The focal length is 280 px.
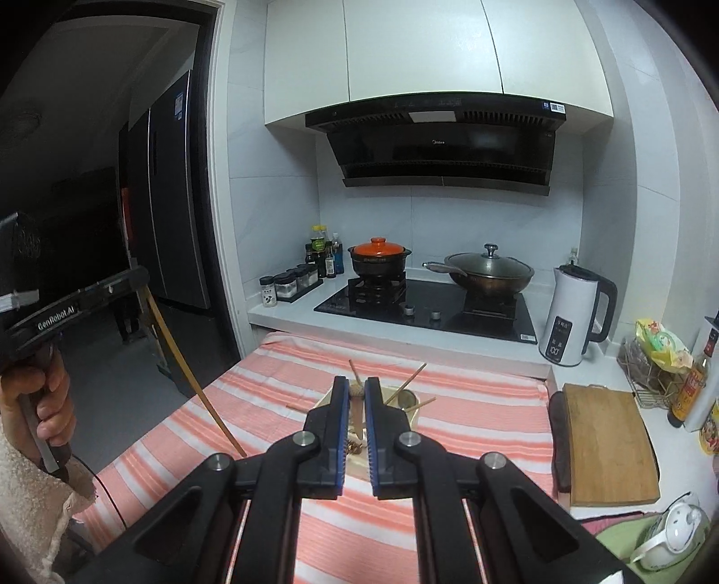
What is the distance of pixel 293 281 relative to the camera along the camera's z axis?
108.9cm

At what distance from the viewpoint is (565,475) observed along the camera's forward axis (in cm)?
30.2

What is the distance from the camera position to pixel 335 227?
1371 mm

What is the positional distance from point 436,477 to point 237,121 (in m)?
1.110

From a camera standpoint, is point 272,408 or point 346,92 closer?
point 272,408

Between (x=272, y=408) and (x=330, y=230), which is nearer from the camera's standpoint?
(x=272, y=408)

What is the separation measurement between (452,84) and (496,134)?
25.8cm

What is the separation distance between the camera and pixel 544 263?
3.247 feet

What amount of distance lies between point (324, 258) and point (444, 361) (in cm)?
80.6

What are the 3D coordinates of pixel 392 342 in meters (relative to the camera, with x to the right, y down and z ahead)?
(0.106, 0.091, 0.772)

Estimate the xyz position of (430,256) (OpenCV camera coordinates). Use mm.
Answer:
(349, -250, 1224)

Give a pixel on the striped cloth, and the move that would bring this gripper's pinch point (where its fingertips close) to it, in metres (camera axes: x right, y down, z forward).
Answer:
(288, 395), offset (-0.166, 0.175, 0.521)

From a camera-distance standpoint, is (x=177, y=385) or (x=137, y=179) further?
(x=177, y=385)

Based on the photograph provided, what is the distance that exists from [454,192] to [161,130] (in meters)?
1.361

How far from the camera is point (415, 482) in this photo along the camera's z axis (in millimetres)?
66

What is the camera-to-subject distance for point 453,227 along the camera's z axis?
1125mm

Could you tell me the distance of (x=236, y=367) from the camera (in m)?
0.767

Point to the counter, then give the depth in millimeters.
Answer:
(288, 315), 965 millimeters

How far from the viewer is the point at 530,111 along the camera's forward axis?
1.728 feet
